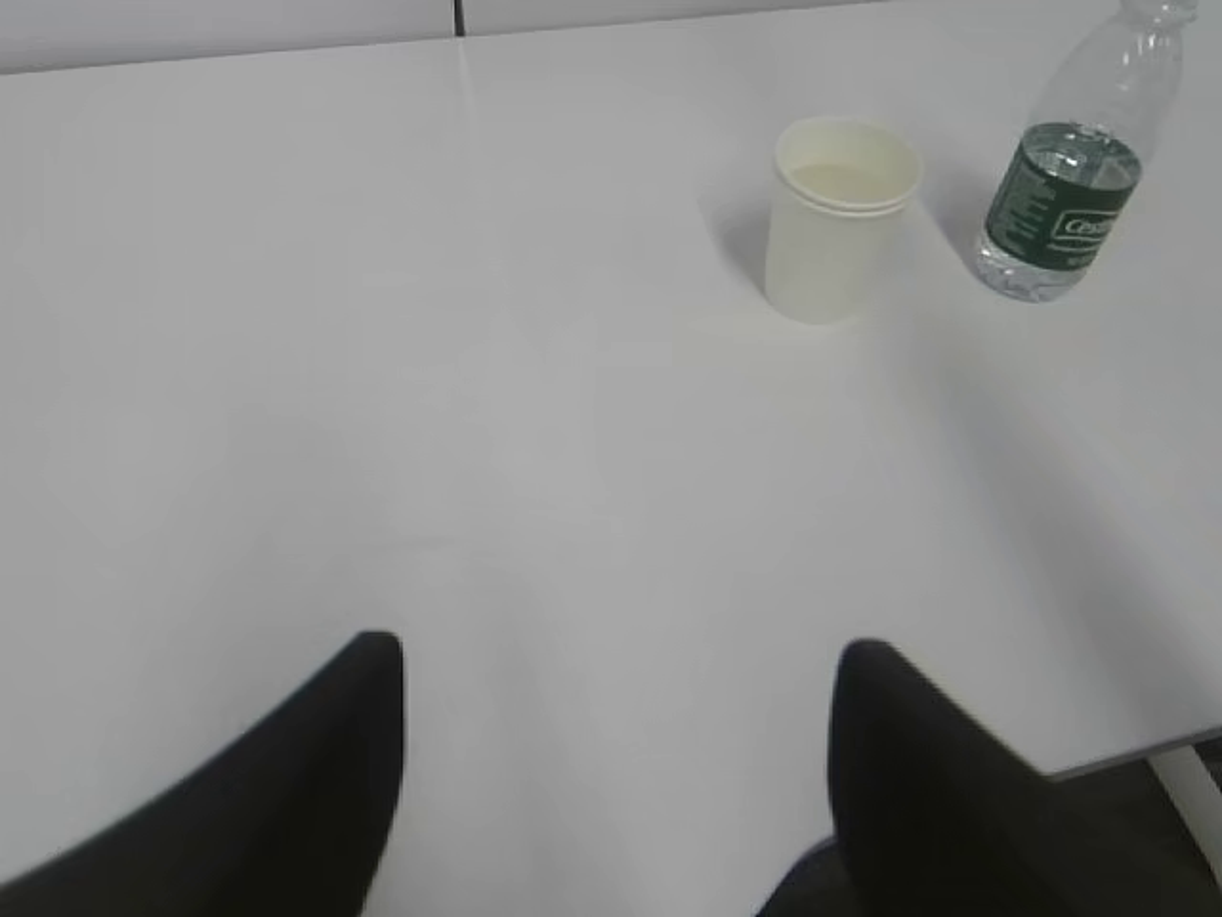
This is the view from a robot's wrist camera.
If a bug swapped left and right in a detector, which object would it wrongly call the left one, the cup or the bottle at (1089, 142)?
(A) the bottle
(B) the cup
A
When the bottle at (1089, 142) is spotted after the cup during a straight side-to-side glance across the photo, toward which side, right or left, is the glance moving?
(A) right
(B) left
A
